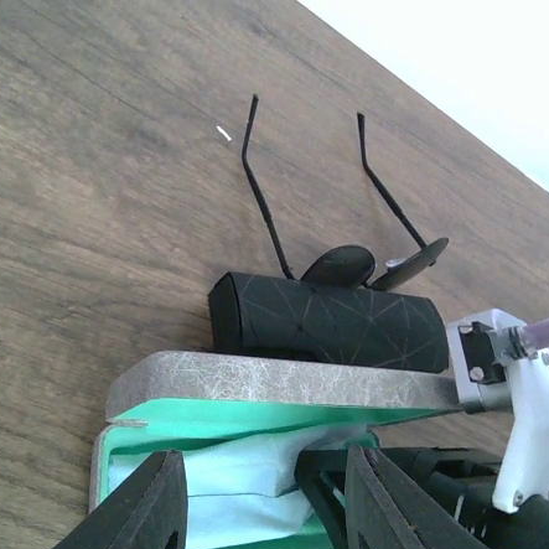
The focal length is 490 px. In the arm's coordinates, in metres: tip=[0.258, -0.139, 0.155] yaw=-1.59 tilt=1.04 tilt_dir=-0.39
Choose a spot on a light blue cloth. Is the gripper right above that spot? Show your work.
Light blue cloth: at (247, 498)
Spot straight below the gripper: (88, 527)
Offset right in the image ≈ 0.068 m
Offset up in the image ≈ 0.014 m
Image right, in the arm's axes = (cos(yaw), sin(yaw)) = (cos(-1.59), sin(-1.59)) = (-0.019, -1.000)
Image up, in the arm's axes = (-sin(yaw), cos(yaw)) = (1.000, -0.019)
Move = offset right · image right + offset up · image up = 0.068 · (-0.019, -1.000) + 0.014 · (1.000, -0.019) = (0.013, -0.068) m
New position = tip + move = (0.258, -0.139) + (0.013, -0.068) = (0.271, -0.207) m
Distance to move = √(0.013² + (-0.068)²) = 0.069 m
Lined up (within 0.02 m)? 0.069 ≥ 0.02, so no
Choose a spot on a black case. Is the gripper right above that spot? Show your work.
Black case: at (265, 316)
Spot straight below the gripper: (88, 527)
Offset right in the image ≈ 0.066 m
Offset up in the image ≈ 0.100 m
Image right, in the arm's axes = (cos(yaw), sin(yaw)) = (cos(-1.59), sin(-1.59)) = (-0.019, -1.000)
Image up, in the arm's axes = (-sin(yaw), cos(yaw)) = (1.000, -0.019)
Move = offset right · image right + offset up · image up = 0.066 · (-0.019, -1.000) + 0.100 · (1.000, -0.019) = (0.099, -0.068) m
New position = tip + move = (0.258, -0.139) + (0.099, -0.068) = (0.357, -0.207) m
Distance to move = √(0.099² + (-0.068)²) = 0.120 m
Lined up (within 0.02 m)? 0.120 ≥ 0.02, so no
